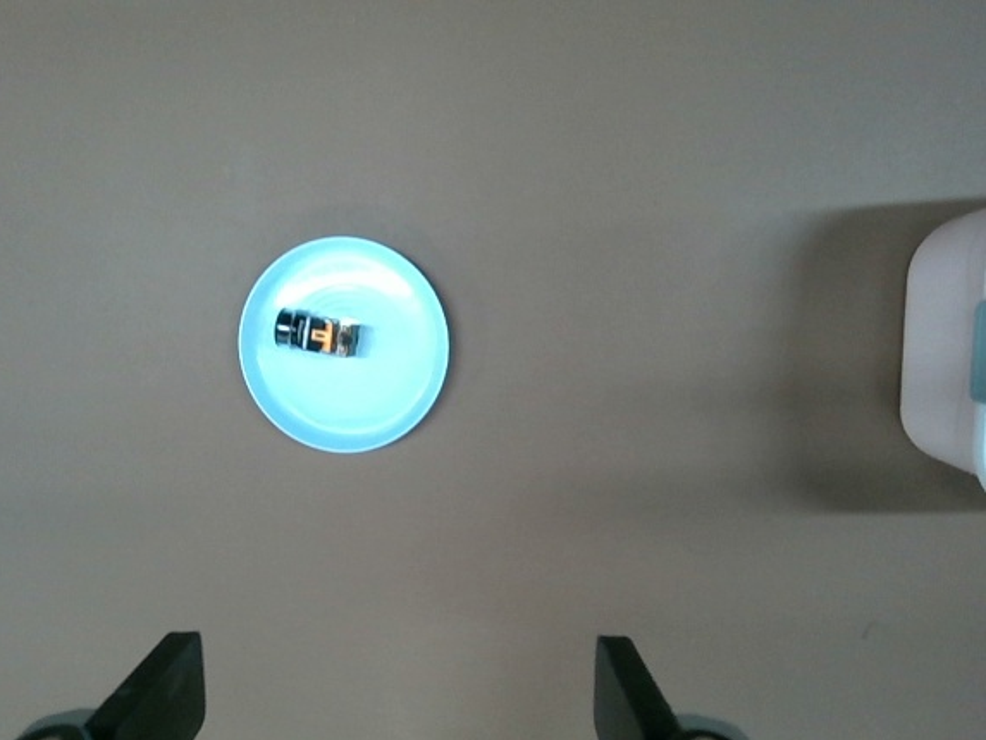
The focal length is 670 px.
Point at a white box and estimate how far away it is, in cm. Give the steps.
Location: (947, 363)
Opposite edges: (942, 226), (942, 460)
Span in pixels = 460 − 226 = 234 px
True span ≈ 17.6 cm
Distance = focal length × true span ÷ span in pixels = 670 × 17.6 ÷ 234 = 50.4 cm
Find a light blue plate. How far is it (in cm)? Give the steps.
Location: (369, 403)
Opposite edges: (268, 268), (420, 420)
Span in pixels = √((420 − 268)² + (420 − 268)²) = 215 px
True span ≈ 18.5 cm
Distance = focal length × true span ÷ span in pixels = 670 × 18.5 ÷ 215 = 57.7 cm
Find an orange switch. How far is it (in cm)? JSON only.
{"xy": [320, 333], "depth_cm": 55.8}
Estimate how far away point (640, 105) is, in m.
0.539
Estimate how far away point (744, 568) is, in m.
0.589
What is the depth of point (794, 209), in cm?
54.0
